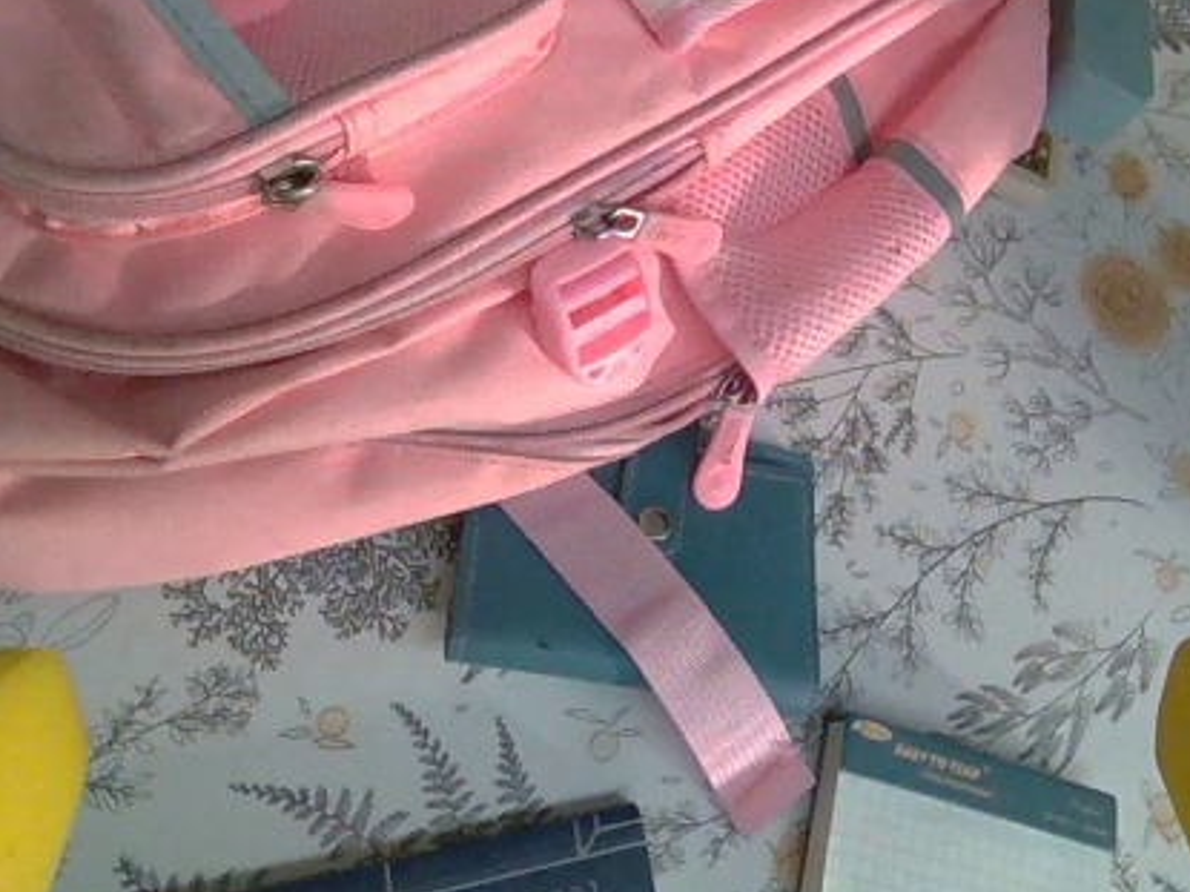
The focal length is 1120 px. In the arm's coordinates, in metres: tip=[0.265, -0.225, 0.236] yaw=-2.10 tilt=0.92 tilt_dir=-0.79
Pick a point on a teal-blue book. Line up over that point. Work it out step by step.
Teal-blue book: pixel (744, 557)
Going straight down, the gripper lands at: (353, 760)
Gap right in the picture: about 0.104 m
Gap up in the picture: about 0.054 m
Picture right, in the arm's axes = (cos(yaw), sin(yaw)) = (cos(-2.10), sin(-2.10)) = (-0.505, -0.863)
Picture up, in the arm's axes = (-sin(yaw), cos(yaw)) = (0.863, -0.505)
Move = gap right * picture right + gap up * picture up = 0.104 * (-0.505, -0.863) + 0.054 * (0.863, -0.505) = (-0.006, -0.117) m
Target = tip + move = (0.265, -0.225) + (-0.006, -0.117) = (0.259, -0.342) m
Length of the move = sqrt((-0.006)^2 + (-0.117)^2) = 0.117 m
Lined up before moving (within 0.02 m)? 0.117 >= 0.02, so no
